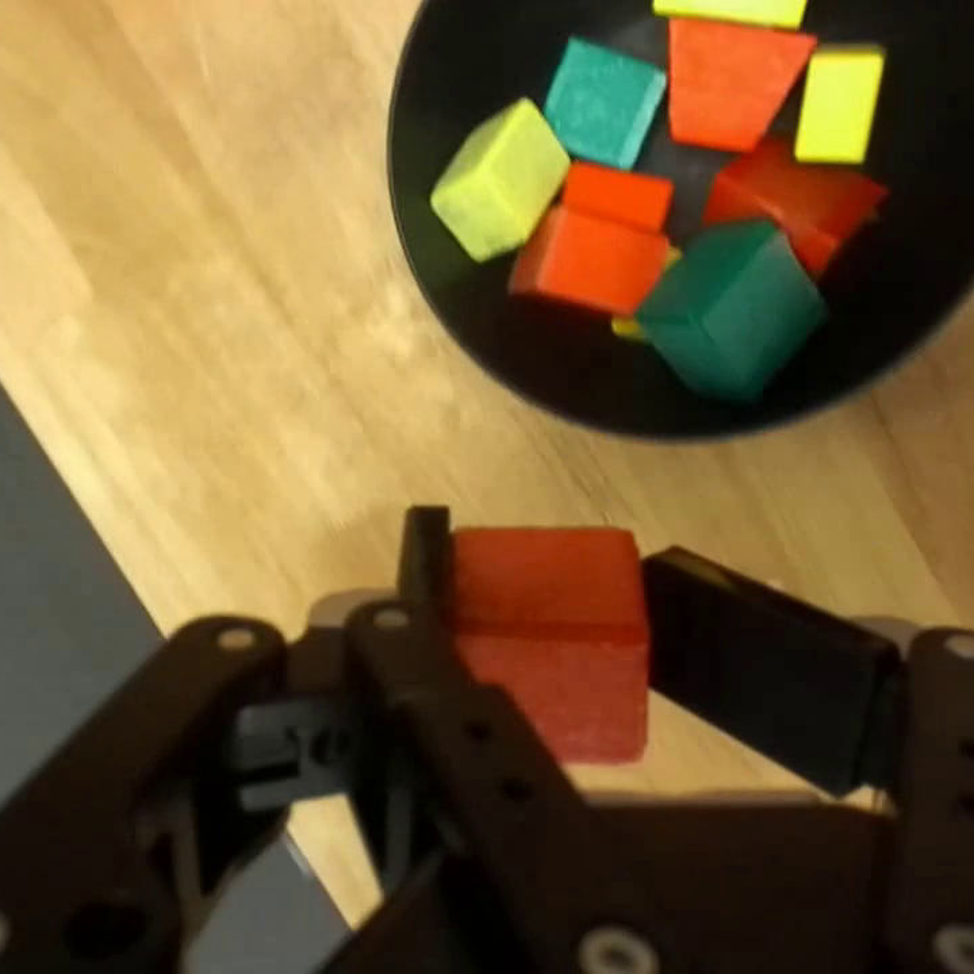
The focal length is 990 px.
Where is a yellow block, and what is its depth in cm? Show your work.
Location: (844, 69)
Opposite edges: (804, 98), (873, 109)
Apparent span = √((873 - 804)² + (109 - 98)²) = 70 px
Actual span ≈ 2.0 cm
Distance from the camera = focal length · actual span / apparent span = 990 · 2.0 / 70 = 28.3 cm
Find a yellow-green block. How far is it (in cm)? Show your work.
Location: (497, 187)
Opposite edges: (448, 226), (558, 140)
Apparent span = √((558 - 448)² + (226 - 140)²) = 140 px
Actual span ≈ 4.3 cm
Distance from the camera = focal length · actual span / apparent span = 990 · 4.3 / 140 = 30.4 cm
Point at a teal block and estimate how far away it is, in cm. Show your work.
Location: (731, 313)
Opposite edges: (679, 261), (789, 357)
Apparent span = √((789 - 679)² + (357 - 261)²) = 146 px
Actual span ≈ 4.4 cm
Distance from the camera = focal length · actual span / apparent span = 990 · 4.4 / 146 = 29.8 cm
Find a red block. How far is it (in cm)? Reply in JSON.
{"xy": [551, 620], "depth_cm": 14.7}
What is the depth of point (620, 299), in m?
0.312
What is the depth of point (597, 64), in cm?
30.8
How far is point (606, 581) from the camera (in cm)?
15.6
